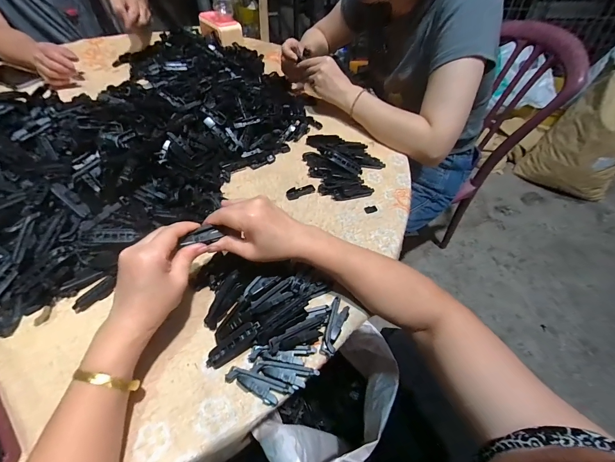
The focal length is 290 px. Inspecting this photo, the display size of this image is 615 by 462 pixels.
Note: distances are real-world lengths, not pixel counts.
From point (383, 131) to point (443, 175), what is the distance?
301 mm

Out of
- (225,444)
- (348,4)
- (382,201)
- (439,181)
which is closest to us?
(225,444)

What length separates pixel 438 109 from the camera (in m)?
0.50

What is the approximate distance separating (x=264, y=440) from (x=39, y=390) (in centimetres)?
28.9

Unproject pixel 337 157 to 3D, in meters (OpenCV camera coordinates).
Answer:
(0.053, -0.129, 0.501)

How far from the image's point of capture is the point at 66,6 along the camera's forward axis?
0.86 metres

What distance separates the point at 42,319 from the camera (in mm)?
362

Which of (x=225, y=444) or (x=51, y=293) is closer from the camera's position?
(x=225, y=444)

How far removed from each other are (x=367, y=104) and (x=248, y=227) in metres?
0.41

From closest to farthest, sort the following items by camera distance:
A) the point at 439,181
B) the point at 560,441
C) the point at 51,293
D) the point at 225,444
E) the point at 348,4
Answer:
the point at 560,441 < the point at 225,444 < the point at 51,293 < the point at 348,4 < the point at 439,181

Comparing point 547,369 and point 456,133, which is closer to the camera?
point 456,133

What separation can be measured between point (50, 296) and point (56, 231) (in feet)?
0.28

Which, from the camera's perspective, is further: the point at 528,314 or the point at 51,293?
the point at 528,314

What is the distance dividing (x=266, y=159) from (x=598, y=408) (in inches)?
61.60

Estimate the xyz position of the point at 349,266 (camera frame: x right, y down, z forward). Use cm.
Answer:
(5.0, 4.3, 34.0)

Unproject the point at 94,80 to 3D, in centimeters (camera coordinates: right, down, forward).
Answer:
(-52.2, -36.7, 69.7)

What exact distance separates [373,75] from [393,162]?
0.953 ft

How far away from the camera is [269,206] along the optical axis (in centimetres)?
32.8

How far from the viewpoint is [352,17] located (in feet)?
2.24

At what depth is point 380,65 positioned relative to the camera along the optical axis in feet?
2.13

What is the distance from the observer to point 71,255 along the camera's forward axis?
0.38 m

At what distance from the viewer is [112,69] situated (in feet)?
2.41

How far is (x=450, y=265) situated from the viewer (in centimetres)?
127.9
